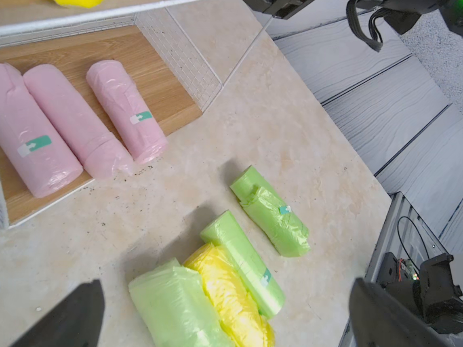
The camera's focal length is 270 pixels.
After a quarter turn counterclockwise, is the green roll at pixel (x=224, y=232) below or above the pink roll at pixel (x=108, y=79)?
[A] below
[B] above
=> [B] above
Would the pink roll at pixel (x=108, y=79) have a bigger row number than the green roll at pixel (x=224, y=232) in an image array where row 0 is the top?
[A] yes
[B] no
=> [B] no
